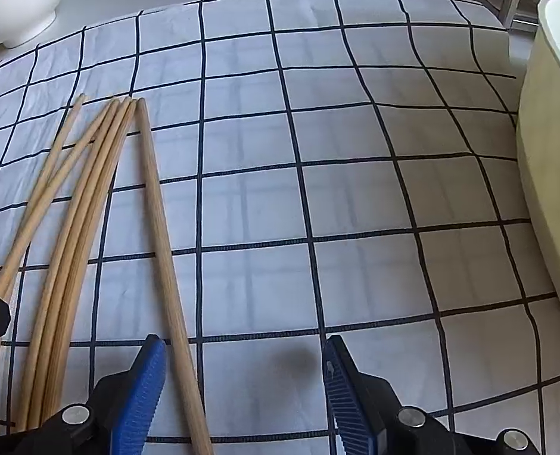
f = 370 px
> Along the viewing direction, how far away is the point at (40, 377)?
about 12.0 centimetres
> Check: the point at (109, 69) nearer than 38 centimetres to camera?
yes
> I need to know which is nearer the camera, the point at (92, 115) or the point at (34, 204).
the point at (34, 204)
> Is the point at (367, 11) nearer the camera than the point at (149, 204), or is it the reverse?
the point at (149, 204)
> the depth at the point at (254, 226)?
about 15.7 centimetres
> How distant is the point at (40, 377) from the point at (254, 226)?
about 11.5 centimetres
